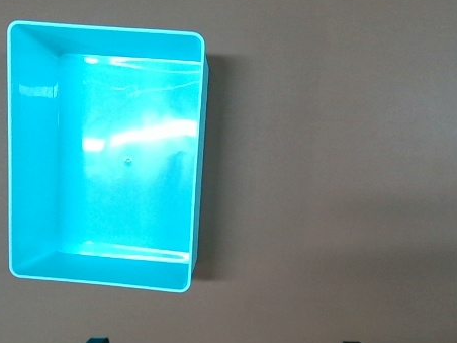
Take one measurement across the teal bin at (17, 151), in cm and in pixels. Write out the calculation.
Physical span ≈ 32.4 cm
Opposite edges: (93, 284), (110, 27)
Span in pixels = √((110 − 93)² + (284 − 27)²) = 258 px
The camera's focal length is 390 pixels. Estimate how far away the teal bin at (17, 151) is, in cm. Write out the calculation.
Distance from the camera = focal length × physical span / span in pixels = 390 × 32.4 / 258 = 49.0 cm
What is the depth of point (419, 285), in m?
0.599
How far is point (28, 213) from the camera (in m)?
0.534
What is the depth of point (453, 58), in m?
0.550
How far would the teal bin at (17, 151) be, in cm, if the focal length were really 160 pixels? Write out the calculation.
Distance from the camera = focal length × physical span / span in pixels = 160 × 32.4 / 258 = 20.1 cm
